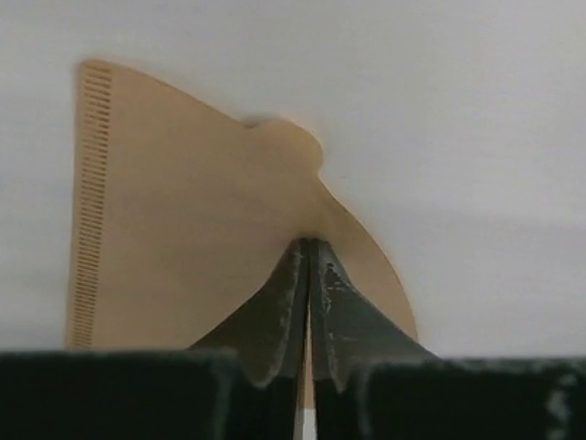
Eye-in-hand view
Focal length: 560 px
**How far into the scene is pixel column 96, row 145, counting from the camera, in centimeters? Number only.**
13.0

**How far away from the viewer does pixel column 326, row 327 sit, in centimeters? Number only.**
8.9

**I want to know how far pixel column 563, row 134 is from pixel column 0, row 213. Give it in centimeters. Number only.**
13.7

